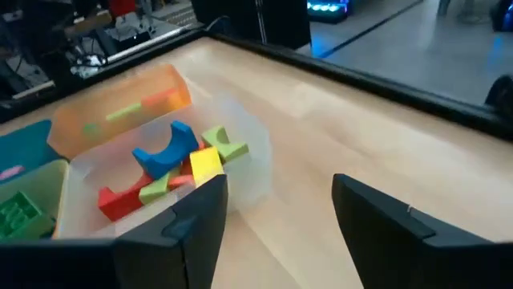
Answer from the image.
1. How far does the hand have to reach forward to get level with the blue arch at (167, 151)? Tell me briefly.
About 0.18 m along the axis.
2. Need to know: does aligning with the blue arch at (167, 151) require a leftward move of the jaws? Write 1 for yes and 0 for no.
1
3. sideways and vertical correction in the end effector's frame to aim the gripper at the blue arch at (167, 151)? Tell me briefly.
You'd move 0.11 m to the left and 0.05 m down.
